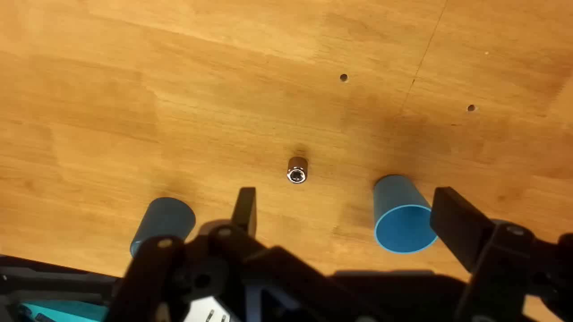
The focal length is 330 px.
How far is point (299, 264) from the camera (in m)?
0.091
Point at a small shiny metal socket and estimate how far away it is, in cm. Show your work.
Pixel: (297, 172)
Opposite edges: (297, 156), (297, 183)
Size in pixels = 183 − 156 = 27 px
True size ≈ 3.6 cm
Distance from the camera = focal length × true size / size in pixels = 330 × 3.6 / 27 = 44.0 cm
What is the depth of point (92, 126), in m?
0.455
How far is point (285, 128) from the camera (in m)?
0.429
